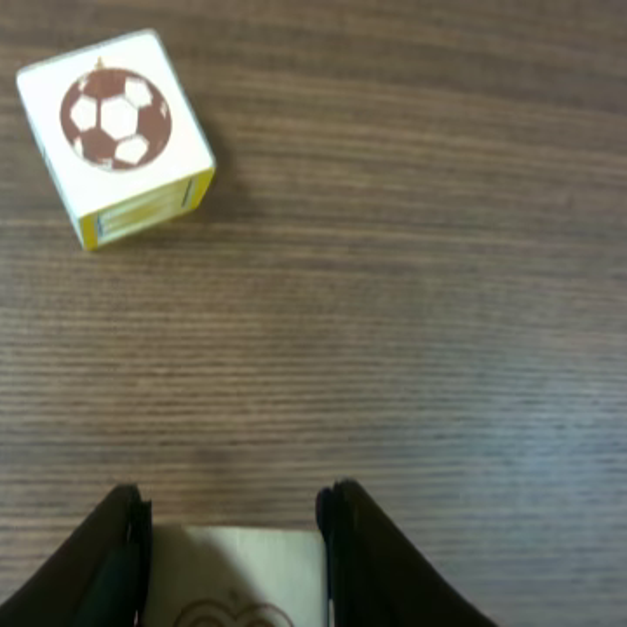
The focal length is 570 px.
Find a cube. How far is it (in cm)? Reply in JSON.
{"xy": [110, 115], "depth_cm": 10.9}
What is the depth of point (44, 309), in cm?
13.2
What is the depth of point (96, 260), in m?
0.135
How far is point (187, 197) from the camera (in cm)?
12.6
